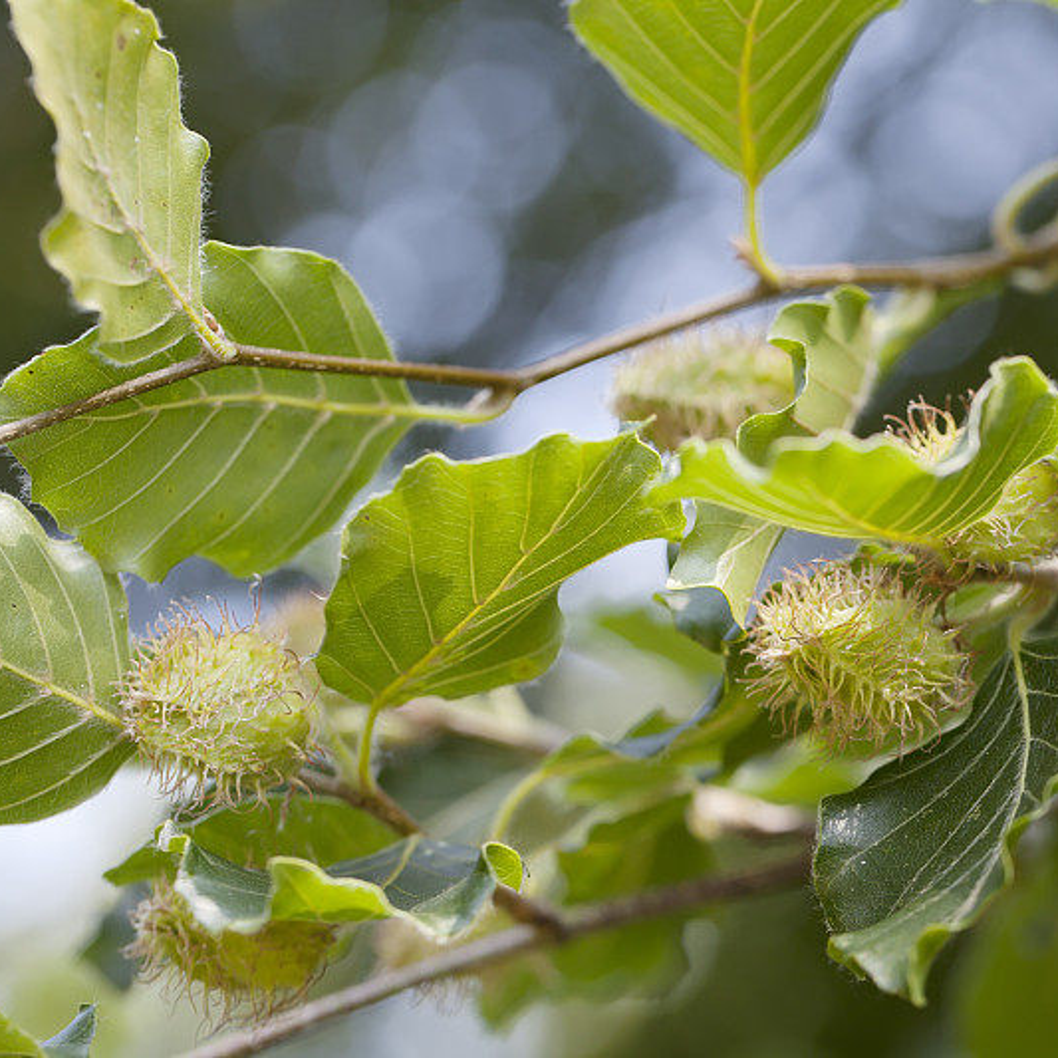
Please tell me the depth of the spiky beech nut husk at (854, 656) as seen from the camera.
a. 109 cm
b. 36 cm
c. 62 cm
d. 20 cm
d
How much distance lies between the green leaf at (215, 425) and the spiky beech nut husk at (854, 656), point to point?
a. 15 cm
b. 7 cm
c. 4 cm
b
Estimate the camera's range to the green leaf at (215, 425).
a. 12 cm
b. 22 cm
c. 7 cm
d. 40 cm
b
How far away from the viewer does the spot at pixel (326, 491) sit?
a. 12 cm
b. 23 cm
c. 44 cm
b
